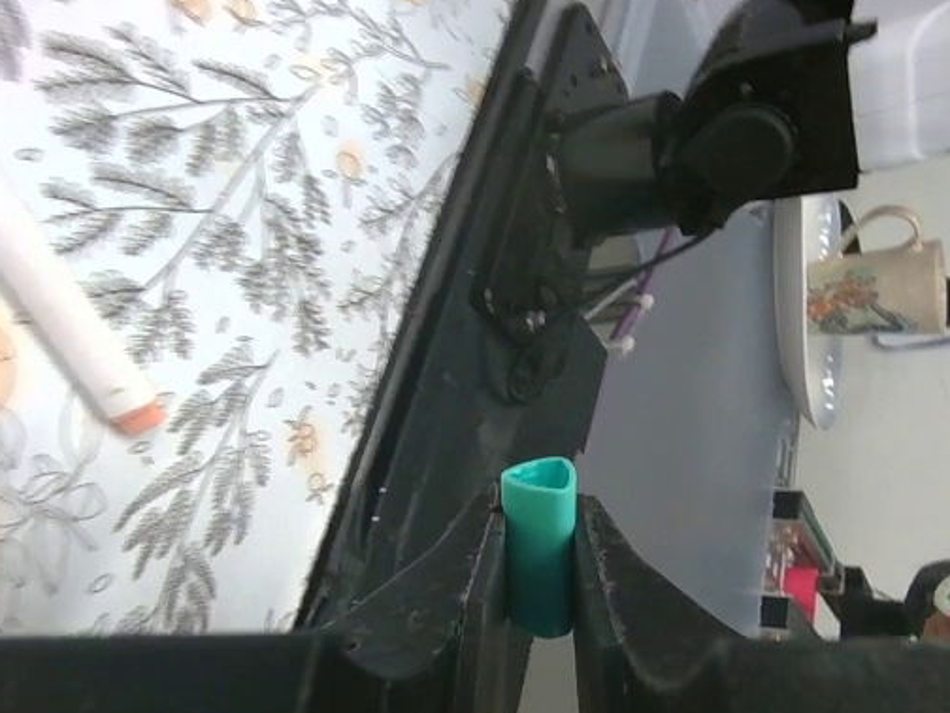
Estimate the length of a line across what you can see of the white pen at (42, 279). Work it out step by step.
Real size ≈ 1.3 cm
Edge pixels: (14, 299), (65, 264)
Apparent size = √((65 - 14)² + (299 - 264)²) = 62 px
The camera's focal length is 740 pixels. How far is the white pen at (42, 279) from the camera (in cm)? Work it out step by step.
Depth = focal length × real size / apparent size = 740 × 1.3 / 62 = 15.5 cm
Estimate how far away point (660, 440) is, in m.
0.485
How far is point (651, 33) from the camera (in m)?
0.489
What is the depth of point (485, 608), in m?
0.090
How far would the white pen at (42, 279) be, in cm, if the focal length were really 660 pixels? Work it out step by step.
Depth = focal length × real size / apparent size = 660 × 1.3 / 62 = 13.8 cm
